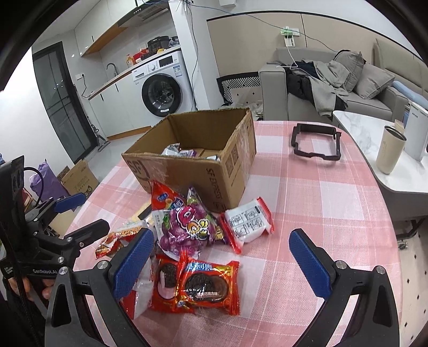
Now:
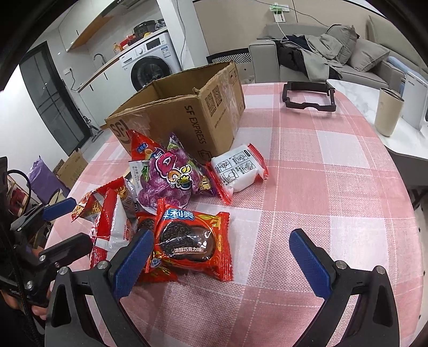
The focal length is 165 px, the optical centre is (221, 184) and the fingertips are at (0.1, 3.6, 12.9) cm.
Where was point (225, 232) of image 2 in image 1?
[235, 277]
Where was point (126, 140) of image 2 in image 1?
[142, 177]
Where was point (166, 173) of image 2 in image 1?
[186, 224]
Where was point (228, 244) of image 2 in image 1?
[237, 286]
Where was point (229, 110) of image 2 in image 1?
[243, 163]
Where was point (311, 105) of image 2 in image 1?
[318, 155]
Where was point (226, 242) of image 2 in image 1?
[235, 285]
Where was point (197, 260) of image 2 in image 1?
[214, 301]
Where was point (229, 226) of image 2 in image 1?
[238, 271]
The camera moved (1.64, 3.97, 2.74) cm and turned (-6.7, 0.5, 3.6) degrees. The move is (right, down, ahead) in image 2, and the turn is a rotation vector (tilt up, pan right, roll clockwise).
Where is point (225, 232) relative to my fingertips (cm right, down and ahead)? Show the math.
Same point in image 1: (235, 277)
Lens distortion: too large to triangulate
Estimated depth ≈ 14.0 cm
Right of the camera = (x − centre x) × depth / focal length = (225 − 221) × 14.0 / 165 = 0.3 cm
Down from the camera = (y − centre y) × depth / focal length = (232 − 184) × 14.0 / 165 = 4.1 cm
Offset = (right, down, depth) − fingertips = (0.3, 4.1, 14.0) − (0.1, 3.6, 12.9) = (0.2, 0.5, 1.1) cm
Between the fingers? maybe
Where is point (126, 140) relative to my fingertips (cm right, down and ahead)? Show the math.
Same point in image 1: (142, 177)
Lens distortion: too large to triangulate
Estimated depth ≈ 23.5 cm
Right of the camera ≈ -16.0 cm
Down from the camera ≈ -7.4 cm
Offset = (right, down, depth) − fingertips = (-16.0, -7.4, 23.5) − (0.1, 3.6, 12.9) = (-16.1, -11.0, 10.6) cm
Between the fingers? no
